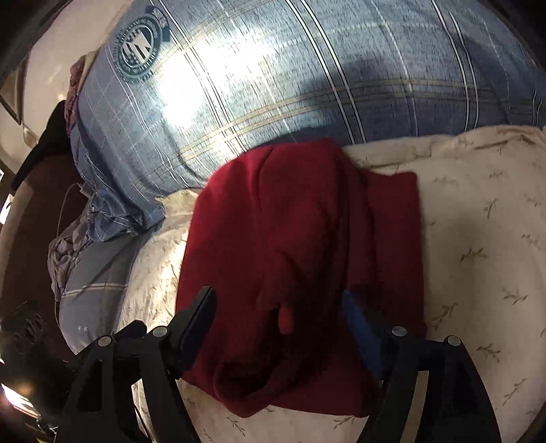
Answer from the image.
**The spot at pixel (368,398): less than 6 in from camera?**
yes

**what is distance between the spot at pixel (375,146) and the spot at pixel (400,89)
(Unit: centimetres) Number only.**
7.8

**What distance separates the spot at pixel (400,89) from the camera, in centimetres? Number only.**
15.1

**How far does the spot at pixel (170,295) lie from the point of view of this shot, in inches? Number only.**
10.5

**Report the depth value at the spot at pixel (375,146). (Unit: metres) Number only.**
0.209

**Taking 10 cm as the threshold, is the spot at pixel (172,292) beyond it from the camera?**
yes

